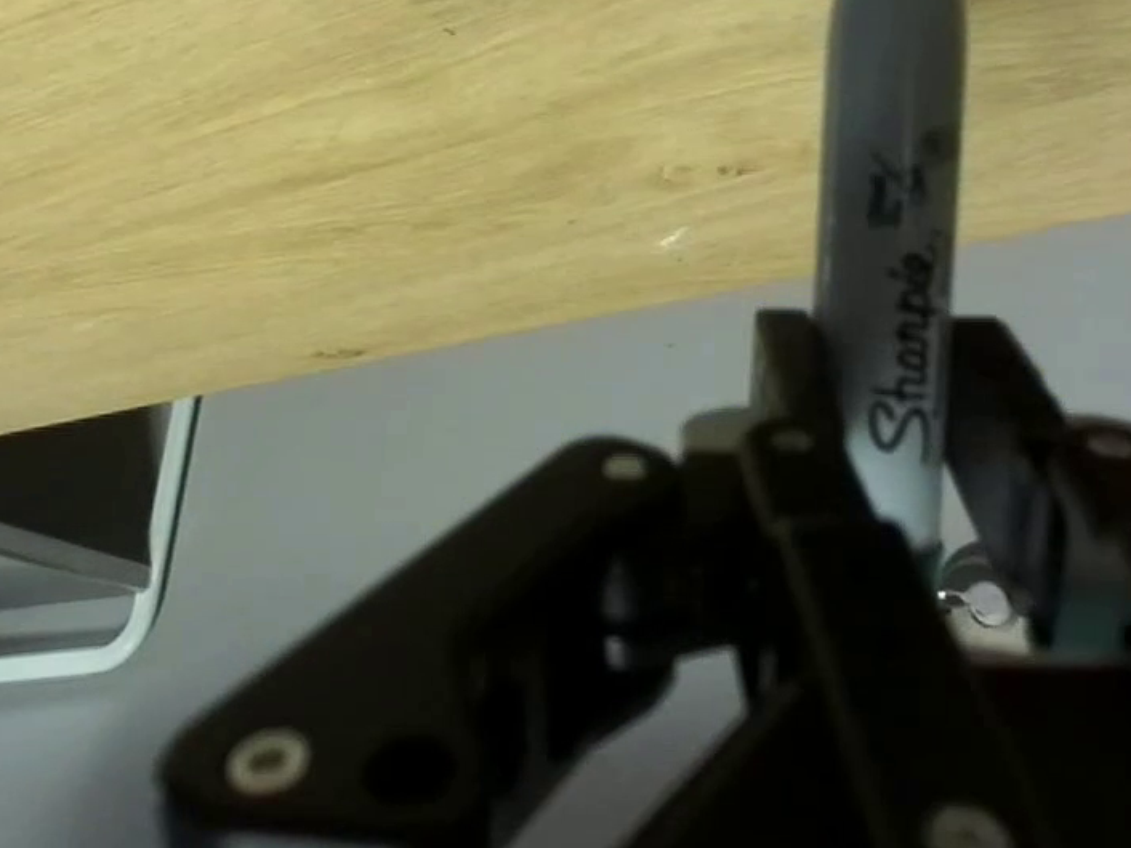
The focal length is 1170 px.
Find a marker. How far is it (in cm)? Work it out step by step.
Pixel: (897, 16)
Opposite edges: (818, 233), (954, 241)
Span in the image = sqrt((954 - 818)^2 + (241 - 233)^2) = 136 px
Real span ≈ 1.8 cm
Depth = focal length * real span / span in the image = 1170 * 1.8 / 136 = 15.5 cm
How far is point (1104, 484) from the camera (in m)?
0.12
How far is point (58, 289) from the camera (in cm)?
51.0
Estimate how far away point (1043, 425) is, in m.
0.13
